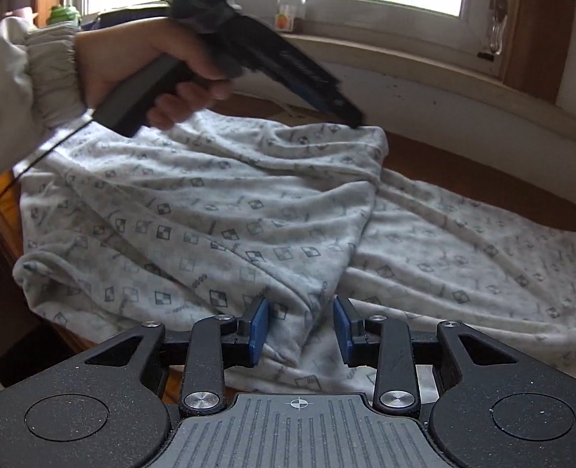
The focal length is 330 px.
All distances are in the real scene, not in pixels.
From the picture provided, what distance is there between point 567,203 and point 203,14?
473 mm

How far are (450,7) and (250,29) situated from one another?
0.395 m

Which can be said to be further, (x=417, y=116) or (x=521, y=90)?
(x=417, y=116)

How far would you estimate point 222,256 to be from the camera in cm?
19.3

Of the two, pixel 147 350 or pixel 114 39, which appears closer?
pixel 147 350

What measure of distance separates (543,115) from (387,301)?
304 millimetres

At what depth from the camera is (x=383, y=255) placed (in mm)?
220

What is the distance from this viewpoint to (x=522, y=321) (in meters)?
0.159

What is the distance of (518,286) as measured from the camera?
0.198m

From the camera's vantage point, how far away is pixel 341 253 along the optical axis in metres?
0.205

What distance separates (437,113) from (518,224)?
0.189m

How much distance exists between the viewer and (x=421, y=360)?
86 mm

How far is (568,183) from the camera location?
1.065 ft

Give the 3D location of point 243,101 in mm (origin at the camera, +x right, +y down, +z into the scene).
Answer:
(-71, -207, 495)

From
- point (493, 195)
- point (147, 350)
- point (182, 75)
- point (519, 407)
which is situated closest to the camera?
point (519, 407)

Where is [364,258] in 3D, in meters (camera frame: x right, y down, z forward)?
(0.050, 0.016, 0.217)

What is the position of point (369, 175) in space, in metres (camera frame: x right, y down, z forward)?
(0.067, -0.048, 0.269)

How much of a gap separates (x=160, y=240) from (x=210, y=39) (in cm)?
14.1

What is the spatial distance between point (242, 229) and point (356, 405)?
0.173m

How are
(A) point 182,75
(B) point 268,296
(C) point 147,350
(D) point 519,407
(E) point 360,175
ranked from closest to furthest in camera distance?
1. (D) point 519,407
2. (C) point 147,350
3. (B) point 268,296
4. (A) point 182,75
5. (E) point 360,175

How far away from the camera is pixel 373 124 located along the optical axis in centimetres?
42.4

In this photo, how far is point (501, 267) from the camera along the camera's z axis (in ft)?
0.695
